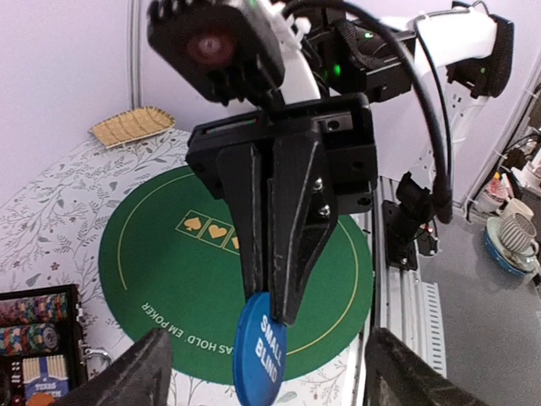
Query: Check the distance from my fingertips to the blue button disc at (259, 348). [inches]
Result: Roughly 0.3 inches.
